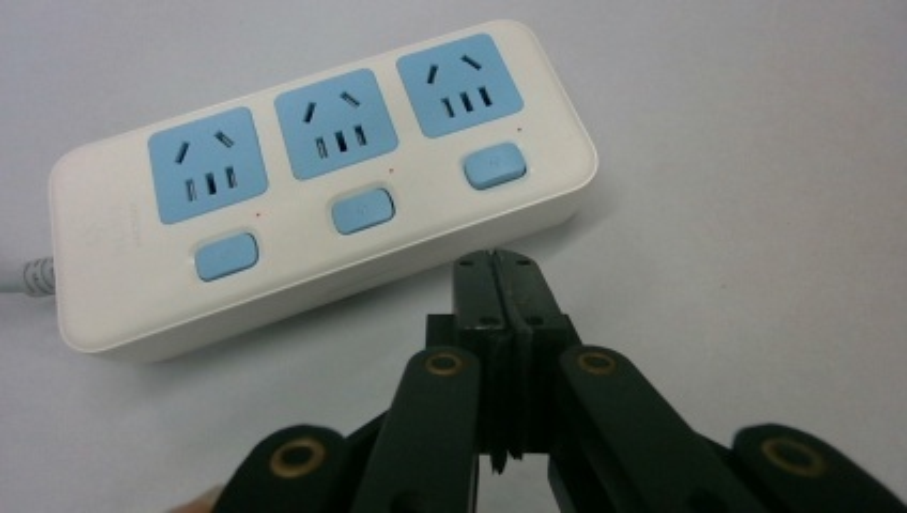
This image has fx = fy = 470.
What's the span of the white power strip along its longest direction (inches)?
6.5
Give me the width of the white power strip, please. Report lengths in inches.
2.9
Compute the depth of the white power strip in camera coordinates. Report lengths in inches.
5.6
